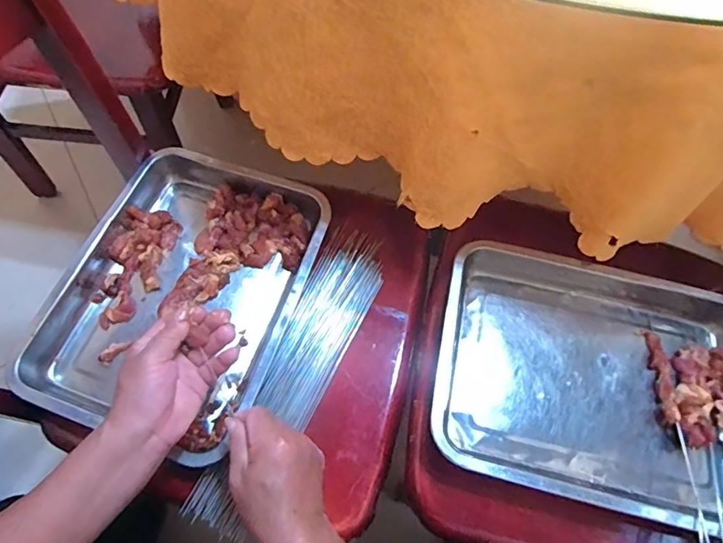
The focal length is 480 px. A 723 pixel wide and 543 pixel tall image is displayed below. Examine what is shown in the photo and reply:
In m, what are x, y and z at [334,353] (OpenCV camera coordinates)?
(-0.031, 0.094, 0.548)

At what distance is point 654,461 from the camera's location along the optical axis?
534 mm

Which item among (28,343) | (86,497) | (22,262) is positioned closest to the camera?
(86,497)

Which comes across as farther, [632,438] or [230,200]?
[230,200]

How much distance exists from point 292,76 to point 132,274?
302mm

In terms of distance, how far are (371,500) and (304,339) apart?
0.182 metres

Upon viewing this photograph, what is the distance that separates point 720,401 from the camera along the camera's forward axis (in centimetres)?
55.5

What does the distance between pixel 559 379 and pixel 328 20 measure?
0.447 m

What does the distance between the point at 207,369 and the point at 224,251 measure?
183 millimetres

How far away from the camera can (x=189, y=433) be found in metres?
0.490

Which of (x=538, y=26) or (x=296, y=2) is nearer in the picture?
(x=538, y=26)

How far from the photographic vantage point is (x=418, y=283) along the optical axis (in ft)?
2.018

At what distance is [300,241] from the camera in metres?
0.611

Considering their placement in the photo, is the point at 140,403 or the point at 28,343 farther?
the point at 28,343

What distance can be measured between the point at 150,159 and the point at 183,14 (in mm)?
188

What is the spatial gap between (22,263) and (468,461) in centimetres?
111.7

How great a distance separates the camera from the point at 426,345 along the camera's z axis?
581 millimetres

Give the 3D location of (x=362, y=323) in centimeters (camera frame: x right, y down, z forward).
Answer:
(0.1, 6.2, 56.6)

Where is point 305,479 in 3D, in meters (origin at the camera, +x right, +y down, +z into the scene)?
(-0.046, 0.170, 0.390)

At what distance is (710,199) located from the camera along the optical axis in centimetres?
58.0

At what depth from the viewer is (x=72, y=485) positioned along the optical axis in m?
0.360

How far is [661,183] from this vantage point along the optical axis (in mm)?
482

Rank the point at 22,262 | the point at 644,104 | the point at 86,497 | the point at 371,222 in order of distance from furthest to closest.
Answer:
the point at 22,262, the point at 371,222, the point at 644,104, the point at 86,497
